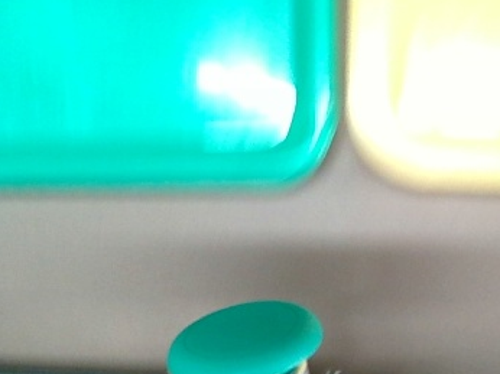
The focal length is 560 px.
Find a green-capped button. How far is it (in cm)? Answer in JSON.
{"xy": [236, 353], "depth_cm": 13.1}
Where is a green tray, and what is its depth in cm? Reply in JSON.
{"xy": [149, 49], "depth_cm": 26.7}
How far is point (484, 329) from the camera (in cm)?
27.4
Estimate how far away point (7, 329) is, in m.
0.29
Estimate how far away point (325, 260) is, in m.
0.27
